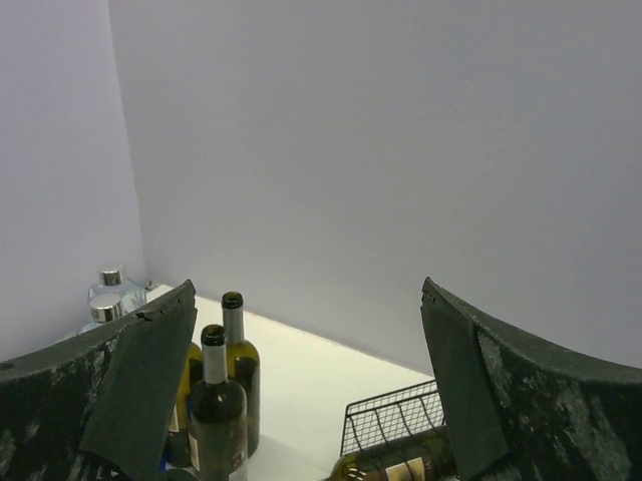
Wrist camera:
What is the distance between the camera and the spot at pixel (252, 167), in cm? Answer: Around 83.1 centimetres.
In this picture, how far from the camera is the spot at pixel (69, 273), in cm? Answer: 87.8 centimetres, roughly.
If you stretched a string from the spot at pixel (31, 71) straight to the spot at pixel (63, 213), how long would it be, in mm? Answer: I'd say 280 millimetres.
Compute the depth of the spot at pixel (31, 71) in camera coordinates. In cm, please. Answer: It's 71.3 centimetres away.
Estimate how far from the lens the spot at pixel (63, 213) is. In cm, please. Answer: About 83.3 centimetres from the camera.
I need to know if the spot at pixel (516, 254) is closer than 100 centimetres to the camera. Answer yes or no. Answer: Yes
